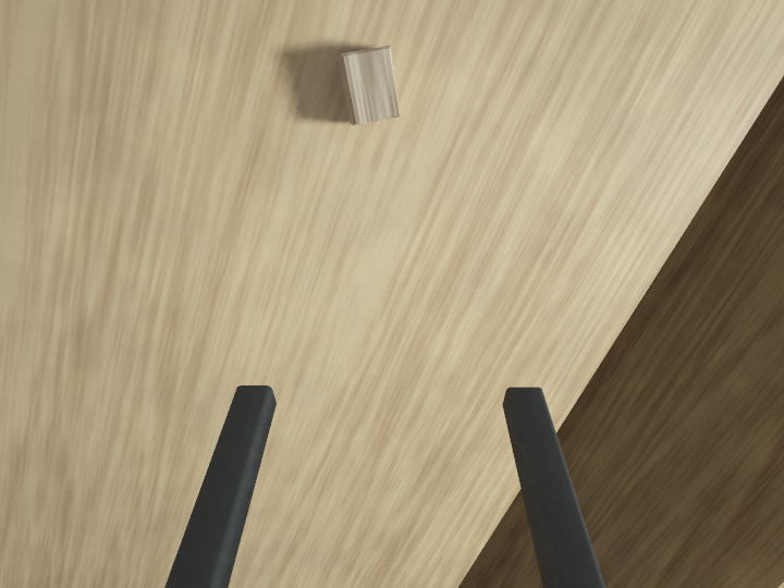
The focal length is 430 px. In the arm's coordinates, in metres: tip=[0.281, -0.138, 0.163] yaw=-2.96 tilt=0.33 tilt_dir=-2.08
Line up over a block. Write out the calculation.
Block: pixel (369, 85)
Spot straight below the gripper: (342, 245)
Offset right in the image ≈ 0.018 m
Offset up in the image ≈ 0.092 m
Image right, in the arm's axes = (cos(yaw), sin(yaw)) = (cos(-2.96), sin(-2.96)) = (-0.984, -0.181)
Image up, in the arm's axes = (-sin(yaw), cos(yaw)) = (0.181, -0.984)
Move = offset right × image right + offset up × image up = 0.018 × (-0.984, -0.181) + 0.092 × (0.181, -0.984) = (-0.001, -0.094) m
Goal = tip + move = (0.281, -0.138) + (-0.001, -0.094) = (0.280, -0.232) m
Distance to move = √((-0.001)² + (-0.094)²) = 0.094 m
Lined up before the move (within 0.02 m)? 0.094 ≥ 0.02, so no
